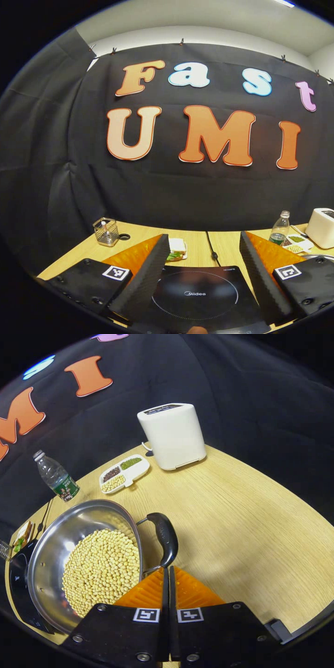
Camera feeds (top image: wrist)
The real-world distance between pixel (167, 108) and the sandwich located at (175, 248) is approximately 66.5 centimeters.
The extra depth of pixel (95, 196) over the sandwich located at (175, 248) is 34.7 centimeters.
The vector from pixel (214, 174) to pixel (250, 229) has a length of 41.9 centimeters.
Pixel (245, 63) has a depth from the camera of 59.6 centimeters.
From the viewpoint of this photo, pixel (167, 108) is 65.8 centimeters away.
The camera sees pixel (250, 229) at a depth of 64.5 centimeters.
